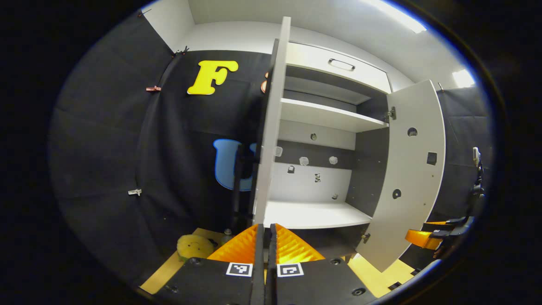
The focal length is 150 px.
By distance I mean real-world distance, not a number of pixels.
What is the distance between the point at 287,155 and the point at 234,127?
263 millimetres

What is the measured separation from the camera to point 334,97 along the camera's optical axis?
618 mm

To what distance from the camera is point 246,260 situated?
0.064 metres

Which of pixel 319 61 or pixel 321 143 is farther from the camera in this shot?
pixel 321 143

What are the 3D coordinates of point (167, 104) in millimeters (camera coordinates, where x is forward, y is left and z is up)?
(593, 525, 282)

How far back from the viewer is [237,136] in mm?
618

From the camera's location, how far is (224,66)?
62.4 cm

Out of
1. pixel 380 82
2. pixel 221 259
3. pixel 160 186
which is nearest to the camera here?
pixel 221 259

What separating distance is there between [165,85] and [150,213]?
83.4cm

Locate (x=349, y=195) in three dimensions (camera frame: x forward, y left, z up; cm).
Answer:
(58.1, -35.4, -21.8)

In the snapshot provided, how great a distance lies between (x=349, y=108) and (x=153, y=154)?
1.022 m

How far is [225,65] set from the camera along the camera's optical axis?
62.5 centimetres

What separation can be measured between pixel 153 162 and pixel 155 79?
54.1cm

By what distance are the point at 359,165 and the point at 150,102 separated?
3.593 ft

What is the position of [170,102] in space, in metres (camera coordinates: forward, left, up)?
(0.595, 0.512, 0.292)

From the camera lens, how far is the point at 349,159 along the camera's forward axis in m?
0.610

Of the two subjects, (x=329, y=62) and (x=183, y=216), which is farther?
(x=183, y=216)

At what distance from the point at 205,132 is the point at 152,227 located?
74.8 centimetres

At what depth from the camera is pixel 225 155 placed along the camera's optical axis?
2.008ft

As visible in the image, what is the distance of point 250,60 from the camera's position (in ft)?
2.083

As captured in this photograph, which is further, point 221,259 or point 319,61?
point 319,61

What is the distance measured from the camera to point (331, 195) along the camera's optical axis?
60.1 cm

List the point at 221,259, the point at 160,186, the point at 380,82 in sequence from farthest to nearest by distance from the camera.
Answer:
the point at 160,186, the point at 380,82, the point at 221,259
